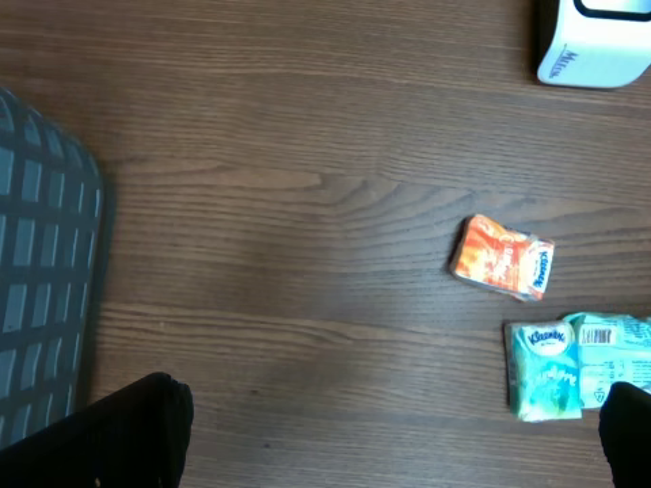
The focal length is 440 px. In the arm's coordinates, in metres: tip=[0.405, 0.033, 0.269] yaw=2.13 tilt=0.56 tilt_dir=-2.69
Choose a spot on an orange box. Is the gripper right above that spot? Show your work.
Orange box: at (503, 259)
Spot straight below the gripper: (368, 319)
Error right in the picture ≈ 0.106 m
Error up in the picture ≈ 0.049 m
Picture right, in the arm's axes = (cos(yaw), sin(yaw)) = (cos(2.13), sin(2.13)) = (-0.531, 0.848)
Picture up, in the arm's axes = (-sin(yaw), cos(yaw)) = (-0.848, -0.531)
Move = error right × picture right + error up × picture up = 0.106 × (-0.531, 0.848) + 0.049 × (-0.848, -0.531) = (-0.098, 0.064) m
Target = tip + move = (0.405, 0.033) + (-0.098, 0.064) = (0.307, 0.097) m
Length of the move = √((-0.098)² + 0.064²) = 0.117 m
Lined up (within 0.02 m)? 0.117 ≥ 0.02, so no
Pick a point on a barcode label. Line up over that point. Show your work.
Barcode label: at (597, 336)
Spot straight below the gripper: (368, 319)
Error right in the picture ≈ 0.185 m
Error up in the picture ≈ -0.012 m
Picture right, in the arm's axes = (cos(yaw), sin(yaw)) = (cos(2.13), sin(2.13)) = (-0.531, 0.848)
Picture up, in the arm's axes = (-sin(yaw), cos(yaw)) = (-0.848, -0.531)
Move = error right × picture right + error up × picture up = 0.185 × (-0.531, 0.848) + (-0.012) × (-0.848, -0.531) = (-0.088, 0.163) m
Target = tip + move = (0.405, 0.033) + (-0.088, 0.163) = (0.317, 0.196) m
Length of the move = √((-0.088)² + 0.163²) = 0.185 m
Lined up before moving (within 0.02 m)? 0.185 ≥ 0.02, so no
